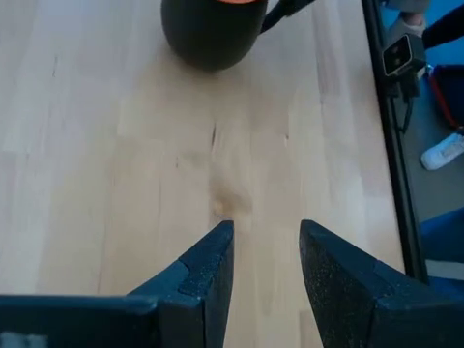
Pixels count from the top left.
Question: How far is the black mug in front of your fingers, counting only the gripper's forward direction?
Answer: 8.6 inches

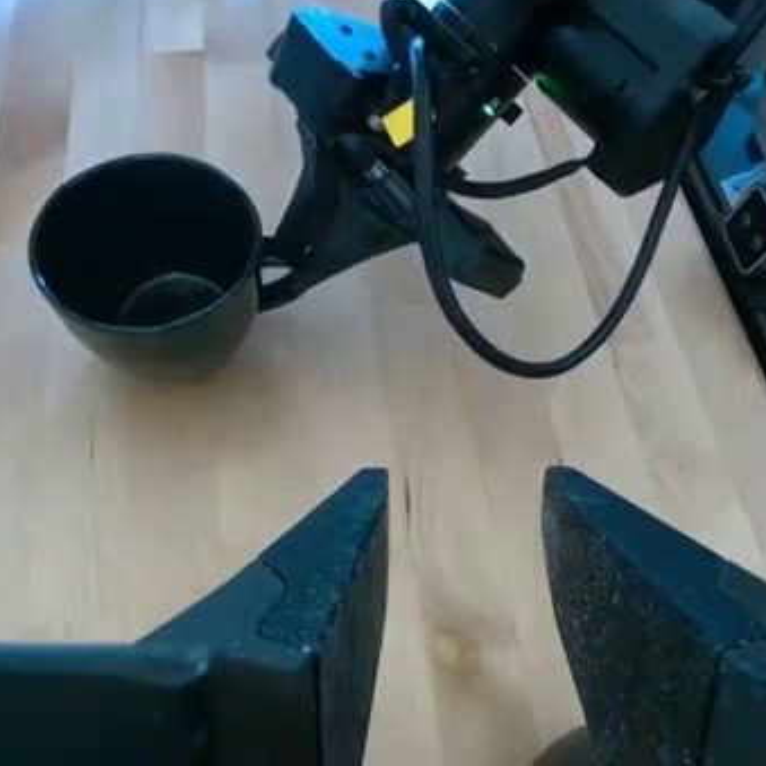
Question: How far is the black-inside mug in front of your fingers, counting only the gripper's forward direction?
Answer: 12.6 inches

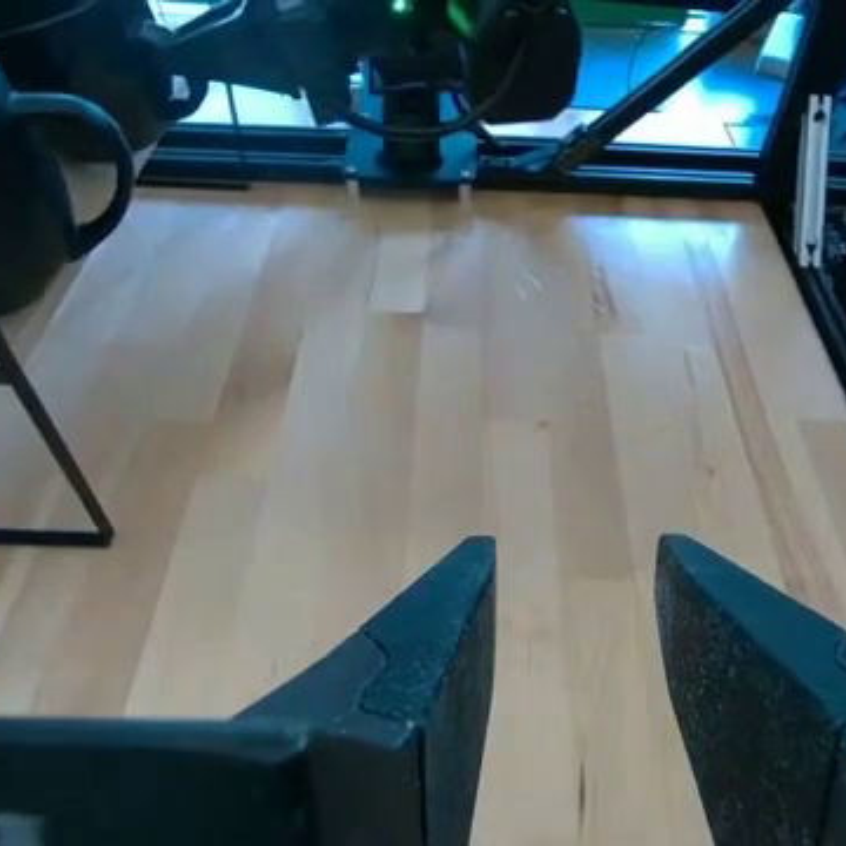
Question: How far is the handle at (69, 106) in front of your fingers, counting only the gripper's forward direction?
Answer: 10.9 inches

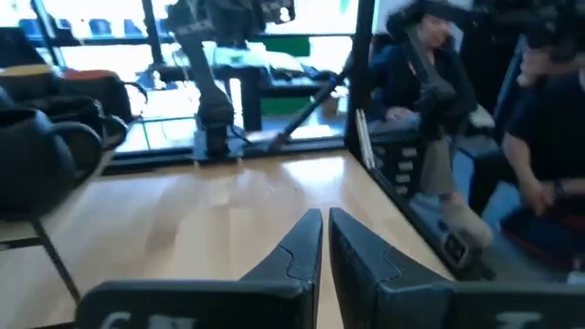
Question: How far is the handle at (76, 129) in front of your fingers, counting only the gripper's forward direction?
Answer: 9.4 inches

